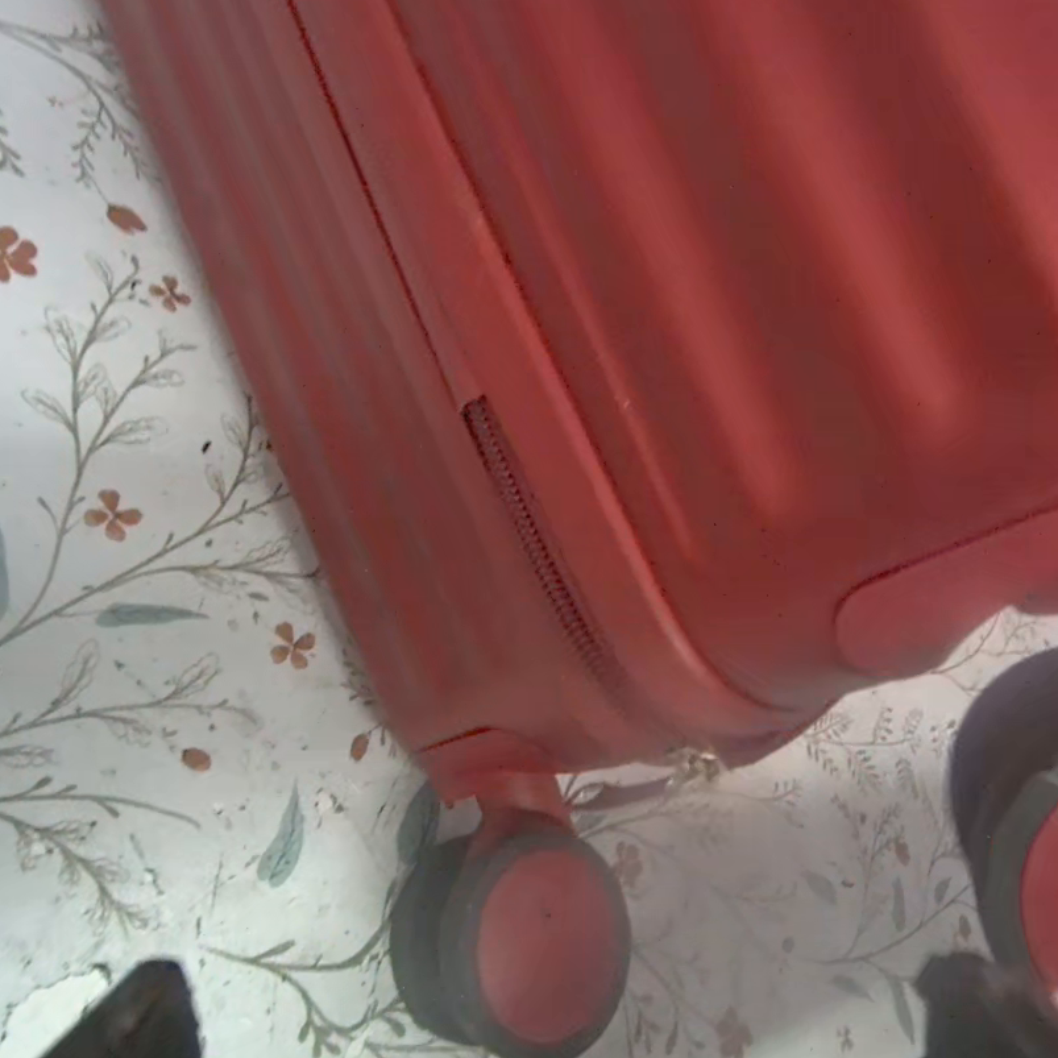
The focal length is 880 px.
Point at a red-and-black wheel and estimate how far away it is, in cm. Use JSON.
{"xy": [509, 921], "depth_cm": 22.7}
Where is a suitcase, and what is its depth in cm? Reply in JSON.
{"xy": [729, 214], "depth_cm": 14.6}
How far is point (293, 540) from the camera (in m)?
0.28
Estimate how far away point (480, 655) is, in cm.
20.8
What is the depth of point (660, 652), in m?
0.17
